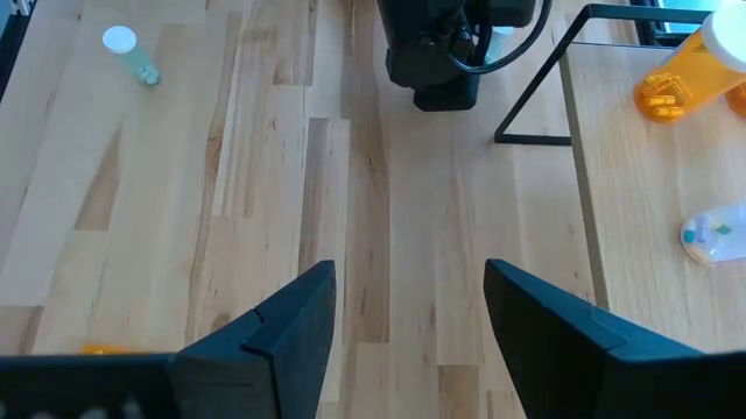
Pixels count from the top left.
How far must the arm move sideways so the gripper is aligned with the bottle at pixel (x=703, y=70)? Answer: 178 mm right
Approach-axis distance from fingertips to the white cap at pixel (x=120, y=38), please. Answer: 287 mm
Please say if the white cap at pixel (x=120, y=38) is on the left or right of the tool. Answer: Left
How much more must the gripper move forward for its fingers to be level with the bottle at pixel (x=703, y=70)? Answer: 140 mm
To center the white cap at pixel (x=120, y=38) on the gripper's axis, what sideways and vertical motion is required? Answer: 256 mm left and 84 mm up
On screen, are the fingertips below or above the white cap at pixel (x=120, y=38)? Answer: Below
